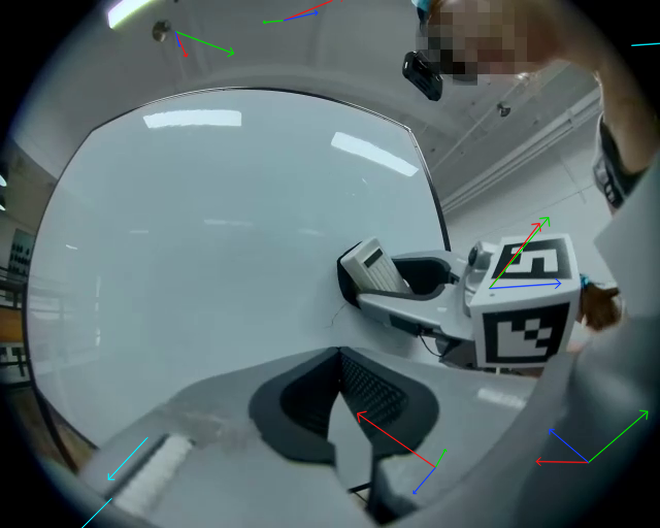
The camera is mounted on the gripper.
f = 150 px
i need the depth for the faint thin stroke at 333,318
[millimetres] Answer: 182
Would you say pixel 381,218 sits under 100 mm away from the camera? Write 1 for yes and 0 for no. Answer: 0
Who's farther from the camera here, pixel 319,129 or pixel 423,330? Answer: pixel 319,129
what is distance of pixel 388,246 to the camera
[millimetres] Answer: 229
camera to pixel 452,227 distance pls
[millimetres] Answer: 1713
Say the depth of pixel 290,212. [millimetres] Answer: 197
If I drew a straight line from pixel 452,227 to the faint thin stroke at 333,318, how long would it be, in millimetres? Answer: 2275
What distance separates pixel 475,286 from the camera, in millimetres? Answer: 93
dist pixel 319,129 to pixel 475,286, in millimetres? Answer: 352
